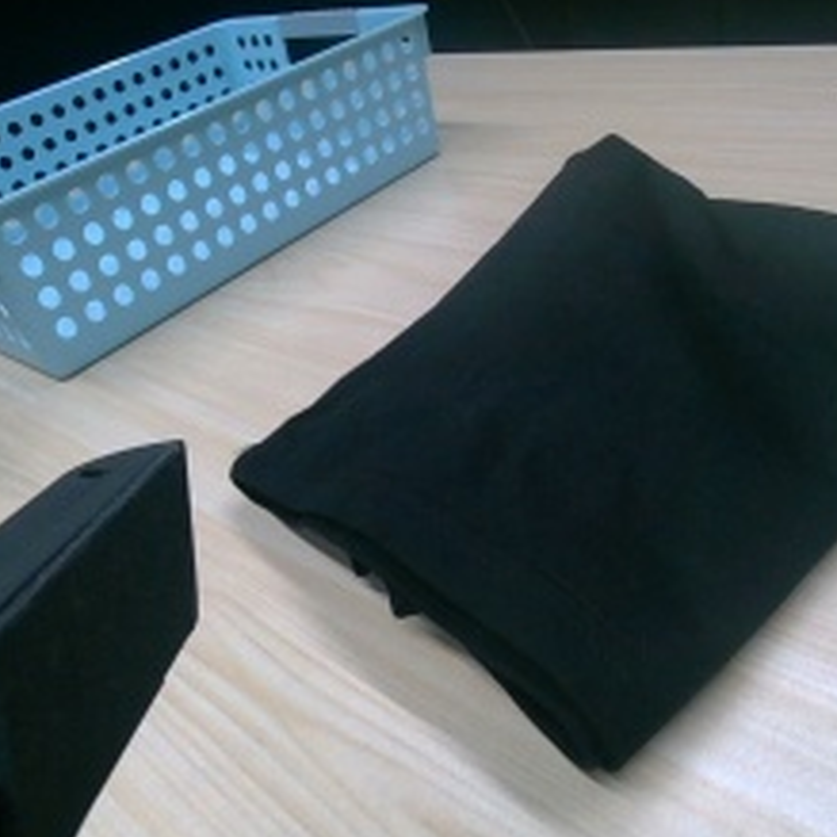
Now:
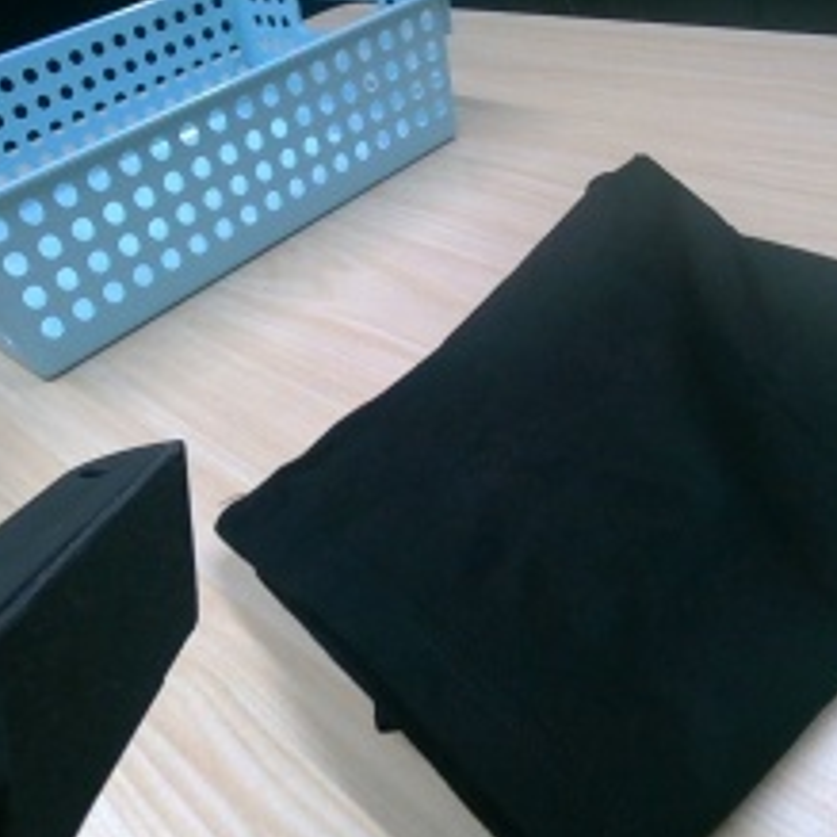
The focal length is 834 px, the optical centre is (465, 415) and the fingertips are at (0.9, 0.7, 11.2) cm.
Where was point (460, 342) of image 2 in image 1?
[454, 299]
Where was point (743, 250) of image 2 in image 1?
[712, 207]
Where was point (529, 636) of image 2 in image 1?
[532, 514]
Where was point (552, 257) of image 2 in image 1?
[535, 223]
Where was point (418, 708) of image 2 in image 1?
[431, 576]
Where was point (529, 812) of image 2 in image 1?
[542, 648]
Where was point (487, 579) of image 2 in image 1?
[490, 474]
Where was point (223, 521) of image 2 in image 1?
[237, 467]
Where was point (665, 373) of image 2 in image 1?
[646, 306]
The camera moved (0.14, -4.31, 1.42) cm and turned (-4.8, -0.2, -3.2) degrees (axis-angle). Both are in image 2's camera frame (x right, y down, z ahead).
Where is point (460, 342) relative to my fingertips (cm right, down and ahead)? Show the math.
Same point in image 1: (454, 299)
Lens distortion: small
Without the rotation = (454, 299) rotated by (4.8, 0.2, 3.2) degrees = (465, 226)
Parallax in y = 226 - 342 = -116 px
Pixels from centre = 226 - 415 = -189 px
Depth = (focal length · move down - pixels from centre · move ahead) / parallax = (834 · (-4.31) - (-189) · 1.42) / (-116) = (-3594.54 - (-268.38)) / (-116) = -3326.16 / (-116) = 28.7 cm
Right of the camera = (x - centre x) · depth / focal length = (460 - 465) · 28.7 / 834 = -0.2 cm
Down from the camera = (y - centre y) · depth / focal length = (342 - 415) · 28.7 / 834 = -2.5 cm
From the fingertips = (right, down, depth) - fingertips = (-0.2, -2.5, 28.7) - (0.9, 0.7, 11.2) = (-1.1, -3.2, 17.5) cm
Between the fingers? no
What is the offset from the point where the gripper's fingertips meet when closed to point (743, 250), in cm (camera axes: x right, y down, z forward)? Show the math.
Same point in image 1: (712, 207)
Lens distortion: small
Without the rotation = (712, 207) rotated by (4.8, 0.2, 3.2) degrees = (735, 146)
Parallax in y = 146 - 250 = -104 px
Pixels from centre = 146 - 415 = -269 px
Depth = (focal length · move down - pixels from centre · move ahead) / parallax = (834 · (-4.31) - (-269) · 1.42) / (-104) = (-3594.54 - (-381.98)) / (-104) = -3212.56 / (-104) = 30.9 cm
Right of the camera = (x - centre x) · depth / focal length = (743 - 465) · 30.9 / 834 = 10.3 cm
Down from the camera = (y - centre y) · depth / focal length = (250 - 415) · 30.9 / 834 = -6.1 cm
From the fingertips = (right, down, depth) - fingertips = (10.3, -6.1, 30.9) - (0.9, 0.7, 11.2) = (9.4, -6.8, 19.7) cm
Between the fingers? no
